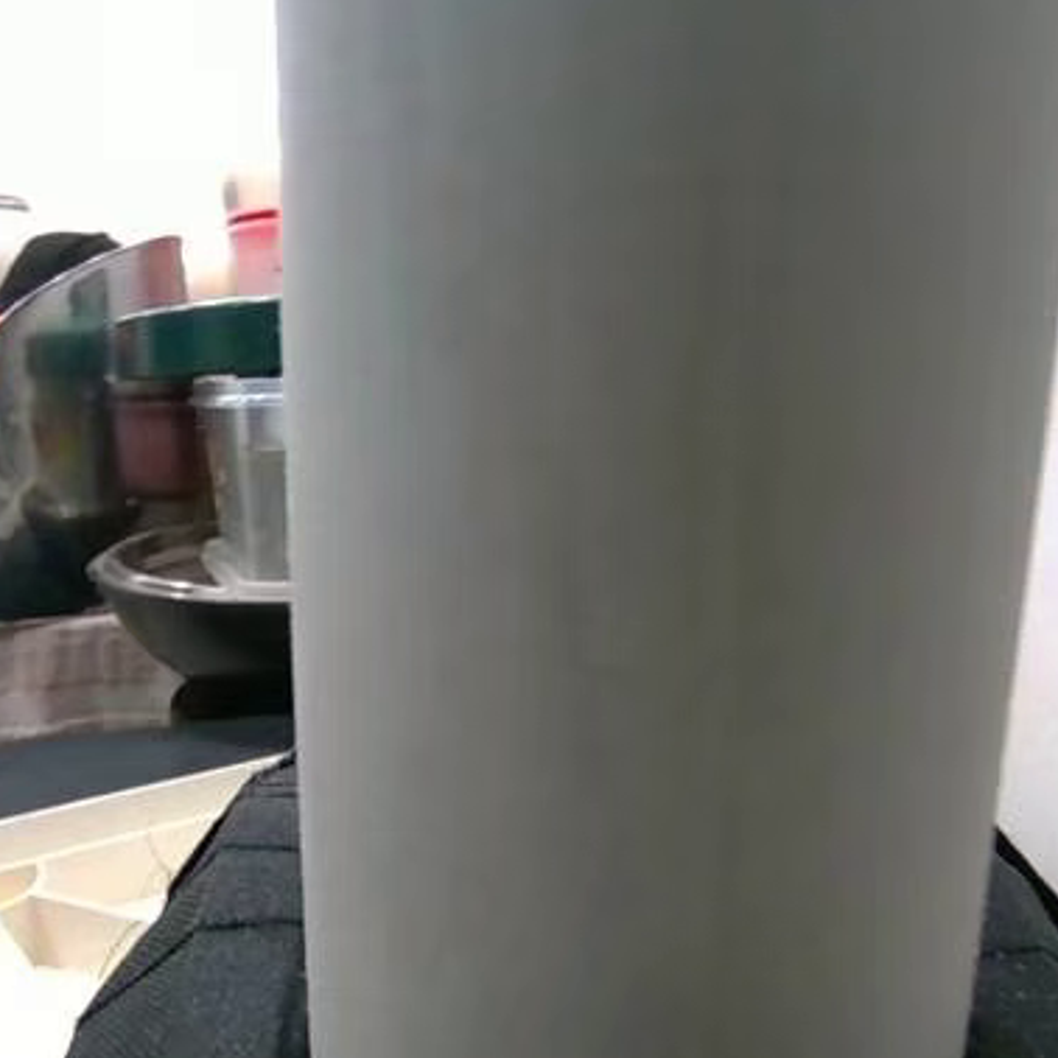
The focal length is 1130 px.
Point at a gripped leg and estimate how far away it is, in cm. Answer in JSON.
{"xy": [687, 628], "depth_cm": 5.5}
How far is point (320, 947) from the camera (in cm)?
6.3
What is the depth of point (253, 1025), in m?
0.06
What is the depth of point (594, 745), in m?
0.06
